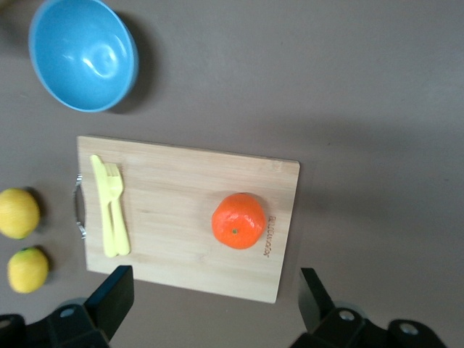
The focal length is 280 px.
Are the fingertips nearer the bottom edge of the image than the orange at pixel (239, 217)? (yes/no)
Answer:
yes
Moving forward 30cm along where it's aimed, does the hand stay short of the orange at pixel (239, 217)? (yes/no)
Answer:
no
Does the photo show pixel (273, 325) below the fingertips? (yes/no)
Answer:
yes
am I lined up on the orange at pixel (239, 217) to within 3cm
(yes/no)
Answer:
yes
